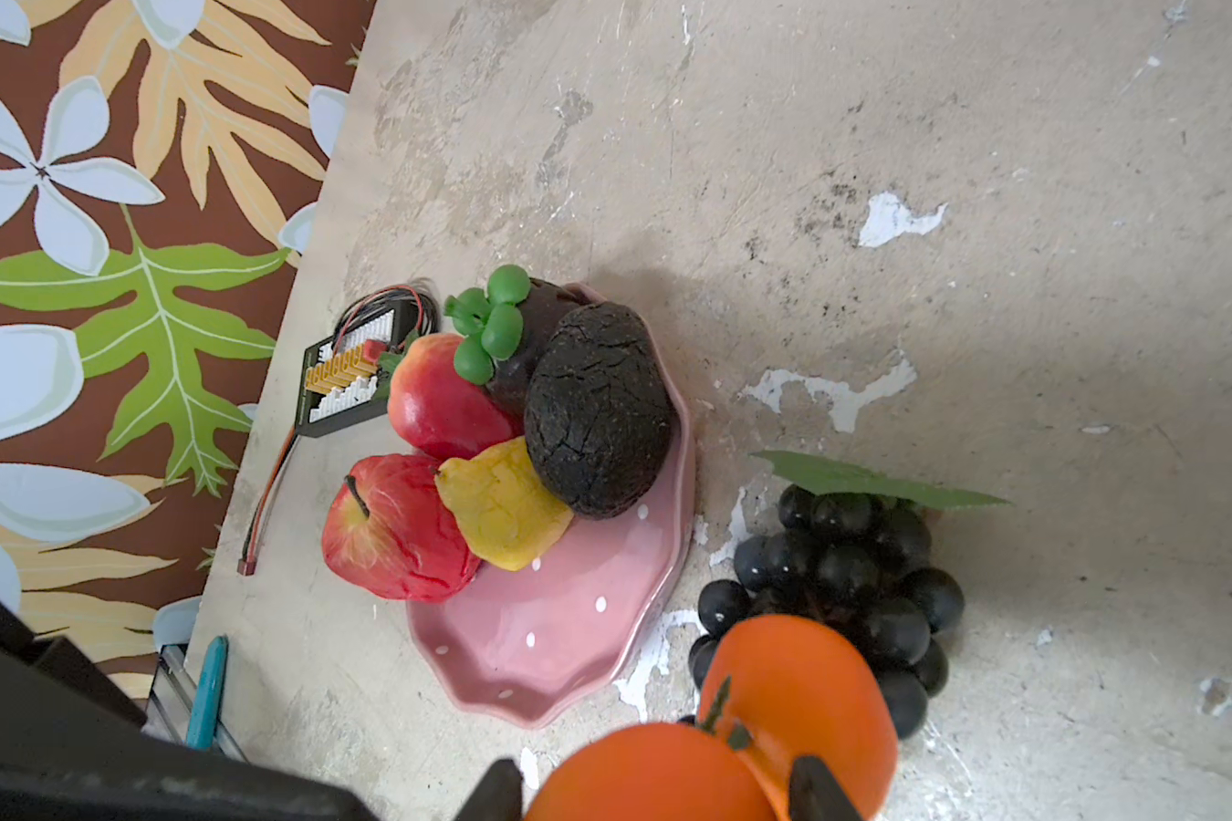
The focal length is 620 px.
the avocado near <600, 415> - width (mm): 57
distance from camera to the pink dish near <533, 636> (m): 0.293
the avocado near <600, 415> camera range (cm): 22.6
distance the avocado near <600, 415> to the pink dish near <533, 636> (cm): 12.2
